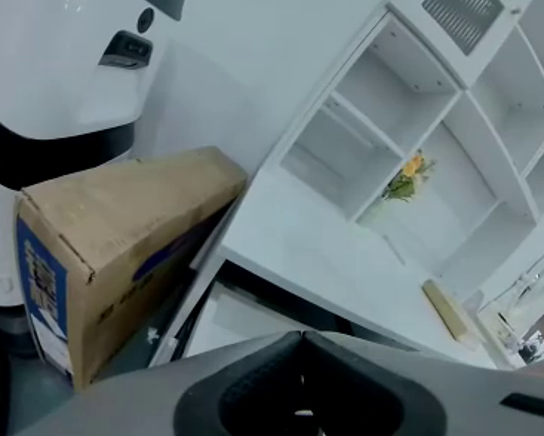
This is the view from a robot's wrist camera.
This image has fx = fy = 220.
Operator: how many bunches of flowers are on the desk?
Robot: there's just one bunch of flowers.
Operator: Under 100 centimetres from the camera, pixel (295, 178)? Reply YES or NO.
Robot: YES
Operator: Can you tell if pixel (406, 116) is more than 27 centimetres away from the camera? Reply YES or NO.
Robot: YES
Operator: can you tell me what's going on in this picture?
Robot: it's a tilted view of a white desk with shelves above it, a brown carton standing beside it, and part of a dark gripper at the bottom.
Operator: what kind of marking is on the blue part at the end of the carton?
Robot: there's a white square code that looks like a qr code.
Operator: Depth reading at pixel (501, 159)?
Robot: Approximately 52.8 centimetres
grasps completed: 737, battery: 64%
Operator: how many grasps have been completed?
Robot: 737 grasps
